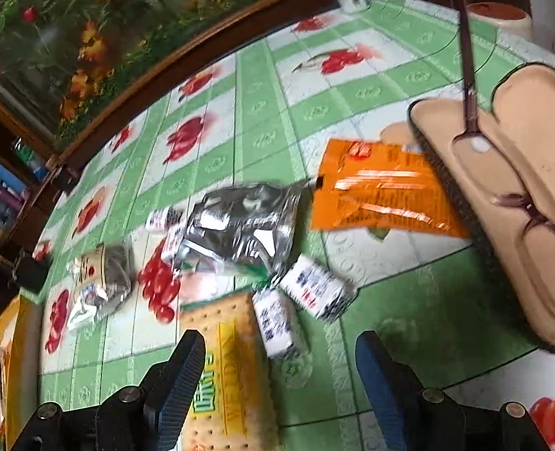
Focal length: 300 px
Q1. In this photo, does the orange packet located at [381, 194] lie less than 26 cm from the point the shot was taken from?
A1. yes

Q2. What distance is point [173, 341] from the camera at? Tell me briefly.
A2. That's 17.9 cm.

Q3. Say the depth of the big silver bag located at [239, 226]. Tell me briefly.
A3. Somewhere near 17.4 cm.

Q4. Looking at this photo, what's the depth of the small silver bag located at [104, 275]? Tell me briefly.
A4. Its depth is about 21.6 cm.

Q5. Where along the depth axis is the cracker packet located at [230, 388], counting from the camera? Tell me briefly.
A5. Maybe 12.2 cm.

